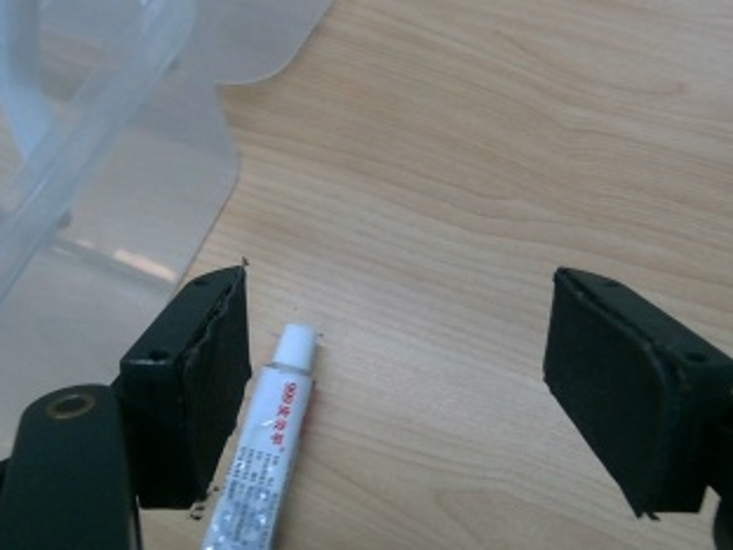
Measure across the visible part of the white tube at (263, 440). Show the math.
Real span ≈ 2.0 cm
Edges: (243, 434), (296, 452)
Span in the image = √((296 − 243)² + (452 − 434)²) = 56 px
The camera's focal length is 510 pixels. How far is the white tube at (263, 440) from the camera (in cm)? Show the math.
Depth = focal length × real span ÷ span in the image = 510 × 2.0 ÷ 56 = 18.2 cm
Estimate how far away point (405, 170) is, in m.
0.24
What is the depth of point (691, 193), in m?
0.23
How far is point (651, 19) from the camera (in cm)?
27.3
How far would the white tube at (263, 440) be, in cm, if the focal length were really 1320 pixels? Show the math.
Depth = focal length × real span ÷ span in the image = 1320 × 2.0 ÷ 56 = 47.1 cm
